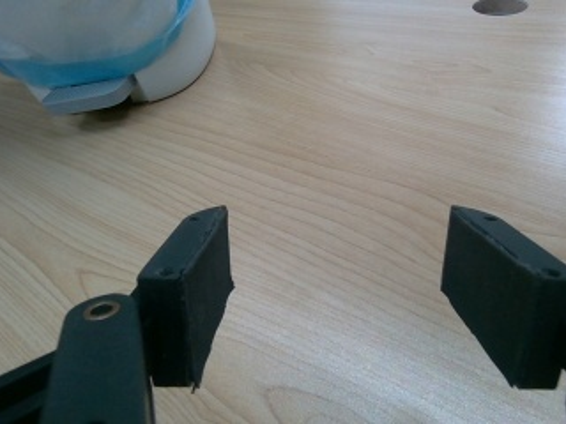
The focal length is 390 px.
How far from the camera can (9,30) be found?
0.278 meters

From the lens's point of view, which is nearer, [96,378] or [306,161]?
[96,378]

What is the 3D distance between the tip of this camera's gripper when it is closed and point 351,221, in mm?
98

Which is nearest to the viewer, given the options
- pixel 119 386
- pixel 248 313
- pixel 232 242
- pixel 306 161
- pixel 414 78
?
pixel 119 386

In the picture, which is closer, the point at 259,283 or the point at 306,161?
the point at 259,283

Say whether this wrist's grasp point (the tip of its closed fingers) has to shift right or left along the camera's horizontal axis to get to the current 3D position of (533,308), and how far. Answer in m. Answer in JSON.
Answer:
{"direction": "right", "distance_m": 0.030}

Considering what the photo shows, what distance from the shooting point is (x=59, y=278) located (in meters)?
0.216

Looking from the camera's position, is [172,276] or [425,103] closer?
[172,276]

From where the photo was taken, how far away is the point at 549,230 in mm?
180

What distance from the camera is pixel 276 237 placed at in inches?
8.23

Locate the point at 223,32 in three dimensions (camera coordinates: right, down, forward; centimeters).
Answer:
(-6.6, -20.2, 43.4)

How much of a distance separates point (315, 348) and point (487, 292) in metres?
0.096

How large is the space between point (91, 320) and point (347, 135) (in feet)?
0.727

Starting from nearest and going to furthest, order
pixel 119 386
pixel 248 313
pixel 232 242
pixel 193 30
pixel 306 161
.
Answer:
pixel 119 386
pixel 248 313
pixel 232 242
pixel 306 161
pixel 193 30

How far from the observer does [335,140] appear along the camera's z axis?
26.0 centimetres

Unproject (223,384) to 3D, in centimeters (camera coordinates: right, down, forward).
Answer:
(-2.4, 7.1, 15.9)

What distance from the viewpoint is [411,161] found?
232 millimetres

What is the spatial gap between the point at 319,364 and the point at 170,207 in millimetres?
136

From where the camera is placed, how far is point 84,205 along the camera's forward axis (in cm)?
25.8

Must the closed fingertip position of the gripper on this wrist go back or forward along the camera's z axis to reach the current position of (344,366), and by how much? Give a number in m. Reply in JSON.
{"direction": "forward", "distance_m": 0.043}

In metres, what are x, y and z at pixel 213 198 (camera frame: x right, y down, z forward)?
(-0.043, -0.008, 0.240)

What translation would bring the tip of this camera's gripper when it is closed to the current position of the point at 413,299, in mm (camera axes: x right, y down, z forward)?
(43, 33, 57)

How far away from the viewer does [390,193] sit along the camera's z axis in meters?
0.217

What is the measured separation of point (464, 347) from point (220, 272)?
0.368ft

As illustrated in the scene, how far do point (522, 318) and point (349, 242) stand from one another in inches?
5.08

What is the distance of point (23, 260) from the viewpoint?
9.13 inches

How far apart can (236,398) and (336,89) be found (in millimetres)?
240
